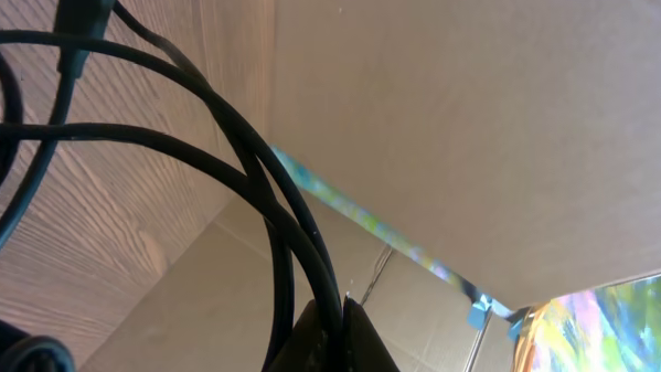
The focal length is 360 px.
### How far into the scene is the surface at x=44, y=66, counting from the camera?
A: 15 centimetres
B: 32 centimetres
B

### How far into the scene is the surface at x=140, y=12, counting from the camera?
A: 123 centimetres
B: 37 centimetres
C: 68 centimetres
B

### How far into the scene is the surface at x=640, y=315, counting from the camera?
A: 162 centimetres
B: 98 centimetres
B

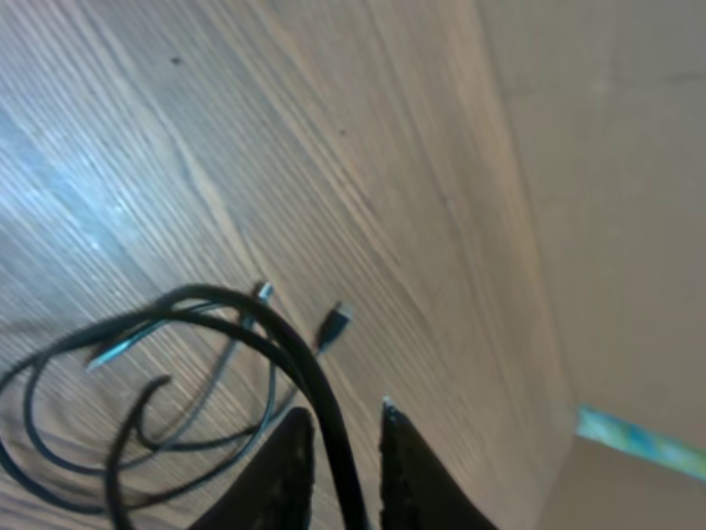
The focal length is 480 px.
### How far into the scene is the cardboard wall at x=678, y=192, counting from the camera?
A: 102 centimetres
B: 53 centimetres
B

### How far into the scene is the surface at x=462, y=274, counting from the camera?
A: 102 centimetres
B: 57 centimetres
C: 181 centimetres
B

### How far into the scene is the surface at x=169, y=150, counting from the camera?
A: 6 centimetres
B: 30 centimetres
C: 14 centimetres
B

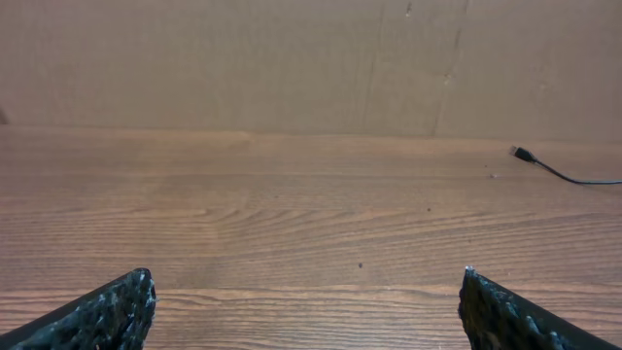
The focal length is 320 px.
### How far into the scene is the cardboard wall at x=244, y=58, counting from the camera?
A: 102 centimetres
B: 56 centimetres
B

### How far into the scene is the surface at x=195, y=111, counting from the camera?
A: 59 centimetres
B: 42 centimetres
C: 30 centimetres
A

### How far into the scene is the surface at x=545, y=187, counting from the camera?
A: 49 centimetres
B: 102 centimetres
A

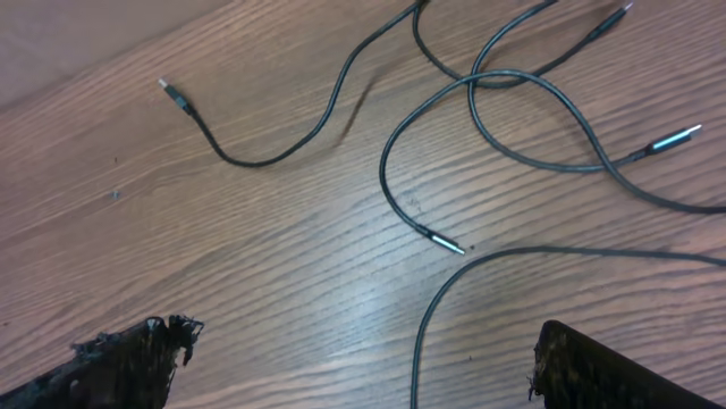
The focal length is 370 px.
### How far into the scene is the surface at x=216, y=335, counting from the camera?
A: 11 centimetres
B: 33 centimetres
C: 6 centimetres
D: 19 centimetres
B

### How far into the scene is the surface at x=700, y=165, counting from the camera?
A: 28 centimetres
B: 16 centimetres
A

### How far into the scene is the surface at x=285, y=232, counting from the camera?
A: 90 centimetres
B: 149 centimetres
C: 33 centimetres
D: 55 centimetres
C

